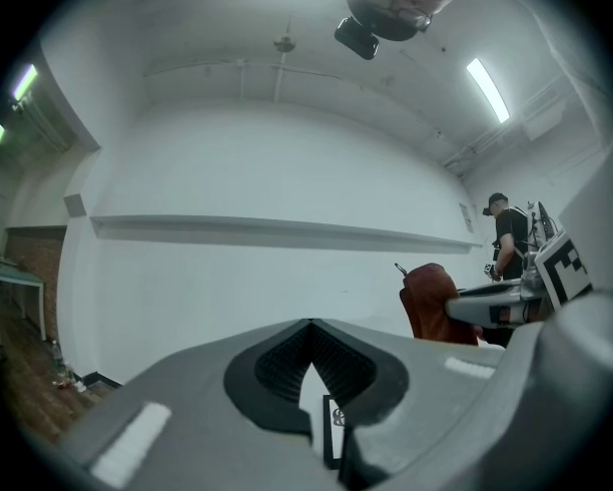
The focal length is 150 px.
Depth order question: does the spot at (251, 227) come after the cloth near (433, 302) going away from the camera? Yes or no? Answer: Yes.
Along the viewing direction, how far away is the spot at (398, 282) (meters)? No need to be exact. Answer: About 1.25 m.
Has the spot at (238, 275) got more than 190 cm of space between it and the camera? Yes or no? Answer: No.
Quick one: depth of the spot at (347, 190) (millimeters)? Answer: About 1180 mm.
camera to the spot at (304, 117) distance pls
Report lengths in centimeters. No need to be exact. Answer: About 134 cm.
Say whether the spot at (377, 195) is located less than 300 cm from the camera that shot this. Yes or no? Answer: Yes.
